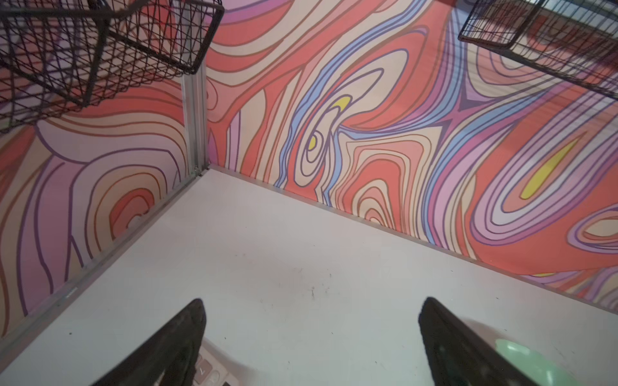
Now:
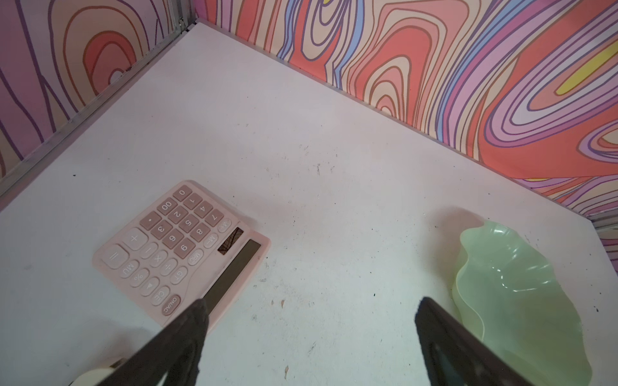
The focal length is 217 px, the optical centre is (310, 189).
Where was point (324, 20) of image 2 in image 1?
[311, 159]
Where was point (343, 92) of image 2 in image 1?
[333, 208]
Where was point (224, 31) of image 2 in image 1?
[231, 171]
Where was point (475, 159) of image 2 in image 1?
[472, 258]
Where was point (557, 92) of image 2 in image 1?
[522, 196]
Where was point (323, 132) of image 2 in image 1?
[317, 251]
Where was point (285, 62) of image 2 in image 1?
[281, 189]
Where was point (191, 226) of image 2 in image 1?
out of view
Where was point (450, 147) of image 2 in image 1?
[443, 249]
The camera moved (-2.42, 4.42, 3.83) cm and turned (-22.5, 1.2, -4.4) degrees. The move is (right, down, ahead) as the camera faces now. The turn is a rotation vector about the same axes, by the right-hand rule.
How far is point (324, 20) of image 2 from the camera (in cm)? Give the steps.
Same point in image 1: (311, 159)
Lens distortion: small, but non-square pixels can throw off triangulation
Depth by eye ≈ 42.4 cm
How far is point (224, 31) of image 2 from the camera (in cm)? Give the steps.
Same point in image 1: (231, 171)
Lens distortion: small, but non-square pixels can throw off triangulation
Depth by eye ≈ 47.4 cm
